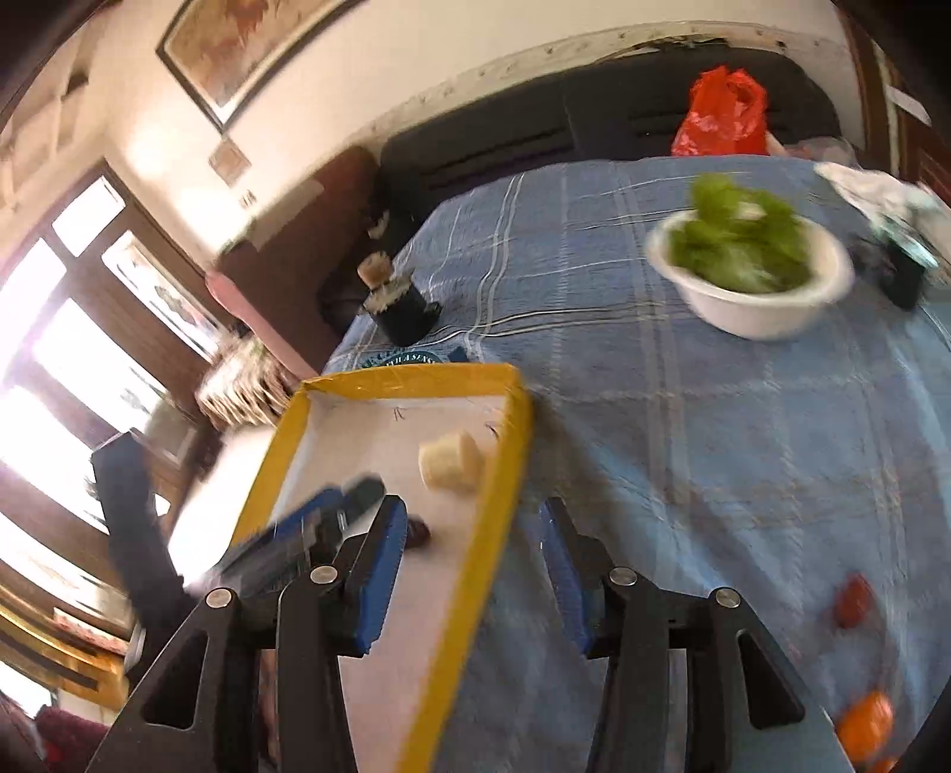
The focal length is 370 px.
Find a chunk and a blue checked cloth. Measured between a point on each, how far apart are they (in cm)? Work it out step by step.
Chunk: pixel (451, 460), depth ≈ 22.3 cm
Blue checked cloth: pixel (683, 445), depth ≈ 18.8 cm
Difference across the image ≈ 13.7 cm
Depth difference = 22.3 − 18.8 = 3.5 cm
Distance = √(difference across the image² + depth difference²) = √(13.7² + 3.5²) = 14.1 cm
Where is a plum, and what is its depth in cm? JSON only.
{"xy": [419, 533], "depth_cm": 23.0}
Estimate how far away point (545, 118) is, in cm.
96.1
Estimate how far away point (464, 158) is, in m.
1.18
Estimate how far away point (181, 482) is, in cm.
221.8
